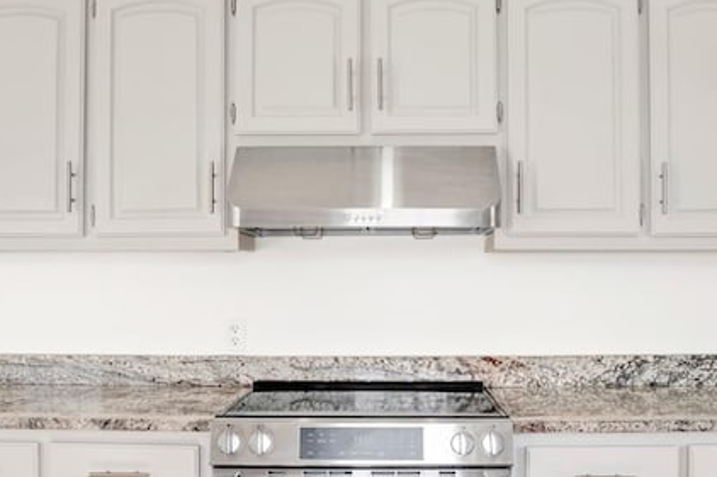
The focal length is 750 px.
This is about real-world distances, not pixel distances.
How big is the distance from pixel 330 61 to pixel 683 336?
1.55 m

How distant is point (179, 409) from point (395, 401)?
673 mm

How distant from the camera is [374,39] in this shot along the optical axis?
2377mm

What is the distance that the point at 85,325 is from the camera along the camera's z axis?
2699 millimetres

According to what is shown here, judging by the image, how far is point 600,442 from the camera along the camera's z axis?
200 cm

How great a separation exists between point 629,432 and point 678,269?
830mm

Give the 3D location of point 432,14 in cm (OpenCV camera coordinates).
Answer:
(23, -70, 237)

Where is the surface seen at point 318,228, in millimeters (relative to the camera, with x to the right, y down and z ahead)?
(-121, -30, 2277)

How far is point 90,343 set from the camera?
106 inches

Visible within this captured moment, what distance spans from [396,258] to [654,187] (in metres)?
0.89

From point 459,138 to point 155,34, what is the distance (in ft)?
3.33

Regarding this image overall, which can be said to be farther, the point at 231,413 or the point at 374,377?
the point at 374,377

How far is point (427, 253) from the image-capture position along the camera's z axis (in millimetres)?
2644

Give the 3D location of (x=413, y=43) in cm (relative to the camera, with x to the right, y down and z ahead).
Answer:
(17, -61, 237)

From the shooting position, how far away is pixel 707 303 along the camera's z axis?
2591mm

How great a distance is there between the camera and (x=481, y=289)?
2627mm

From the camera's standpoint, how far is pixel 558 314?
2613 millimetres

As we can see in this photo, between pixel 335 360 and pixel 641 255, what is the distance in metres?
1.14

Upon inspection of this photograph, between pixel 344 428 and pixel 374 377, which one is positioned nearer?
pixel 344 428

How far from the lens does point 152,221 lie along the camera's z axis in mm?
2379
